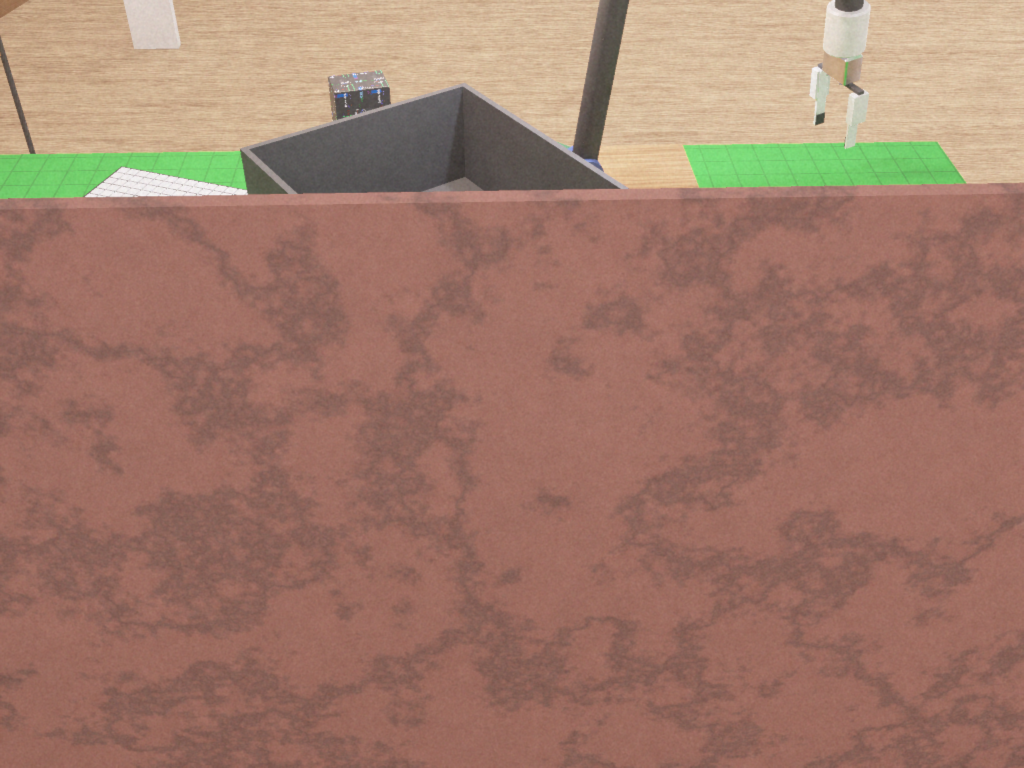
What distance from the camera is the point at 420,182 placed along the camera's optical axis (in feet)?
6.123

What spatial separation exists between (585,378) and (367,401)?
232mm

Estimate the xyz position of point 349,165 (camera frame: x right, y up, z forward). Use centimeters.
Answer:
(-25.9, 34.8, 176.3)

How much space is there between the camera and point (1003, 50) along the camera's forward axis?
3845 mm

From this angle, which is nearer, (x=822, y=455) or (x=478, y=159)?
(x=822, y=455)

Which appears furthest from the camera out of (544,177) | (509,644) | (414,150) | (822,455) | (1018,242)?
(414,150)

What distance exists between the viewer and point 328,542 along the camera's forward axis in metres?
1.310

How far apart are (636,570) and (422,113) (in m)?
0.849

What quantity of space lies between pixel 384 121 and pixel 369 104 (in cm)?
7.3

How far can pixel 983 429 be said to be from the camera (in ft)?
4.044

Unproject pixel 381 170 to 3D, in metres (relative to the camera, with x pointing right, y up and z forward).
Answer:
(-0.213, 0.349, 1.805)

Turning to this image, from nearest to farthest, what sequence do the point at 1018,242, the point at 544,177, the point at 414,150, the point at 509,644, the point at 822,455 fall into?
the point at 1018,242 → the point at 822,455 → the point at 509,644 → the point at 544,177 → the point at 414,150

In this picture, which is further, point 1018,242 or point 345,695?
point 345,695

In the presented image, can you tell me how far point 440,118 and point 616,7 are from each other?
0.372 m

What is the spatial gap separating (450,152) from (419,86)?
183.6cm

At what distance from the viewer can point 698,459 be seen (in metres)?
1.245

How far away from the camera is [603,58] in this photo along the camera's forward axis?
1627 mm

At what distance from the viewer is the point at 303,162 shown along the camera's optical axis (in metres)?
1.710

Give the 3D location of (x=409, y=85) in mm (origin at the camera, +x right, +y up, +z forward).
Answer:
(-334, 973, 3607)

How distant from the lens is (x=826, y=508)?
1305mm

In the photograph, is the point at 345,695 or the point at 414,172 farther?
the point at 414,172

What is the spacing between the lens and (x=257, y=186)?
164.1 cm

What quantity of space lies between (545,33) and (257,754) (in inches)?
117.74
